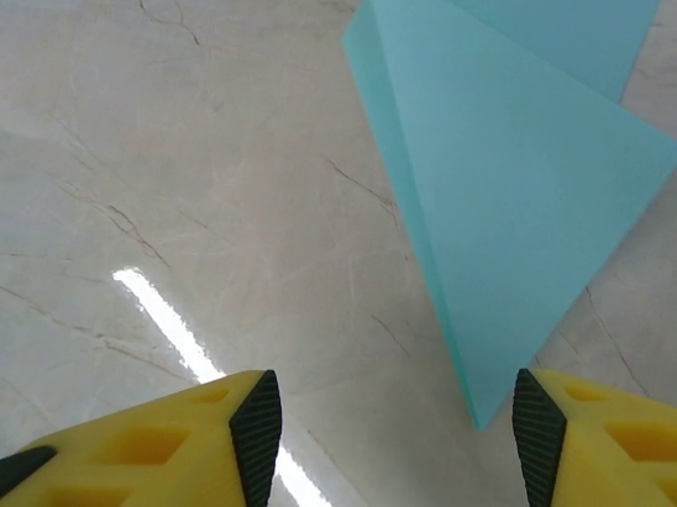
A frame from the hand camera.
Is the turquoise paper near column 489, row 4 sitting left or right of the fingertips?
Right
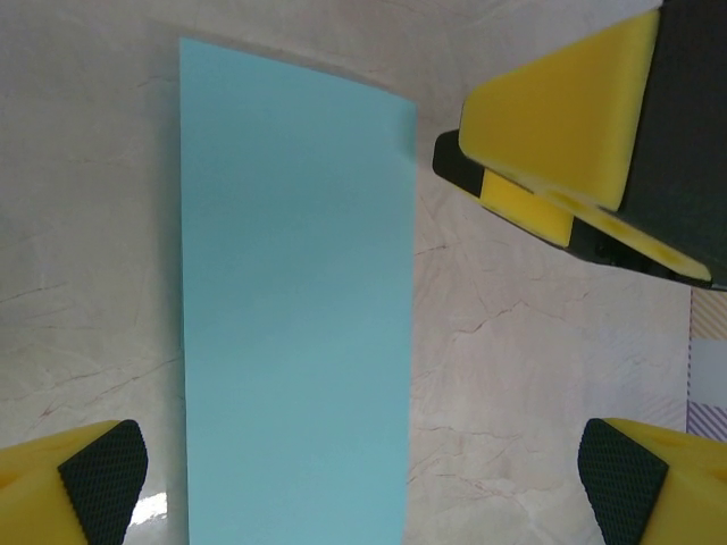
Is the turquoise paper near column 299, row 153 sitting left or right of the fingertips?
Left
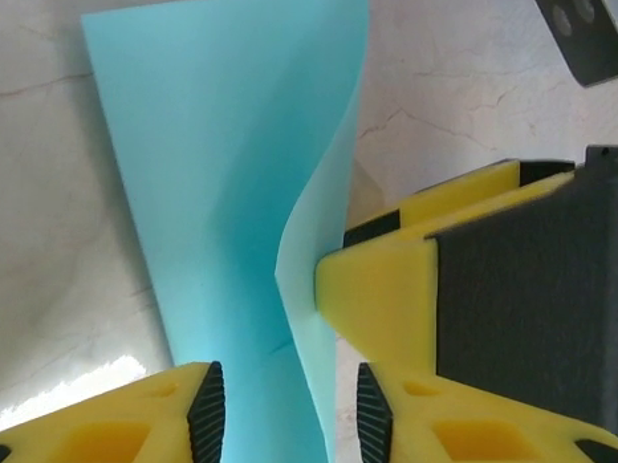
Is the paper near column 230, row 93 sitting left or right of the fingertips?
Left
